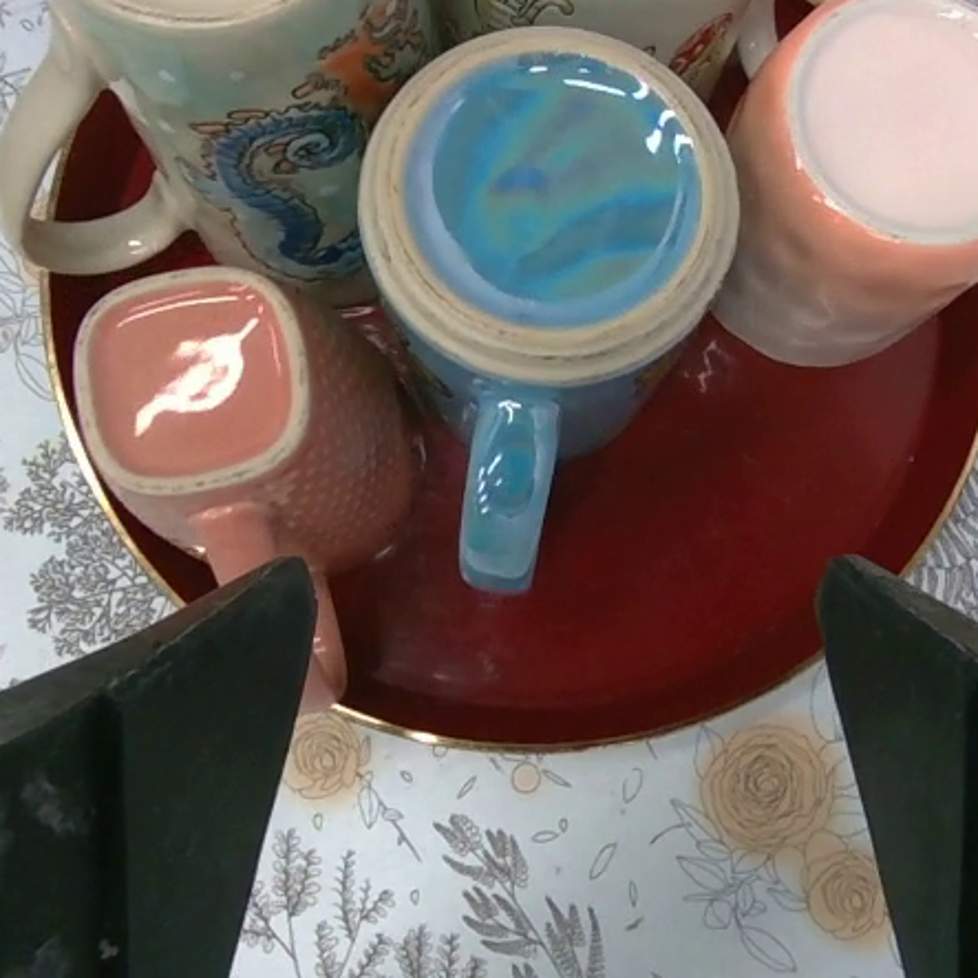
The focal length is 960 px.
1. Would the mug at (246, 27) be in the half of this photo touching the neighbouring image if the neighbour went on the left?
Yes
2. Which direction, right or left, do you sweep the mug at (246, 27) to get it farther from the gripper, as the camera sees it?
Left
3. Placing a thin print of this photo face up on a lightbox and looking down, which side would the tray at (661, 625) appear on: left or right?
Right
